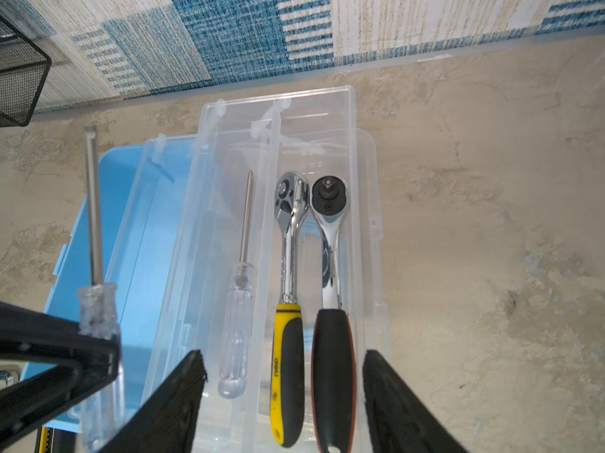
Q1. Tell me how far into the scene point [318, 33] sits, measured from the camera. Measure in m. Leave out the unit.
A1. 0.36

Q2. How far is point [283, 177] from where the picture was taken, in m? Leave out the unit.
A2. 0.18

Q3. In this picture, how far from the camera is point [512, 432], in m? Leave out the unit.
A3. 0.21

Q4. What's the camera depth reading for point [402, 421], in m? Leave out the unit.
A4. 0.07

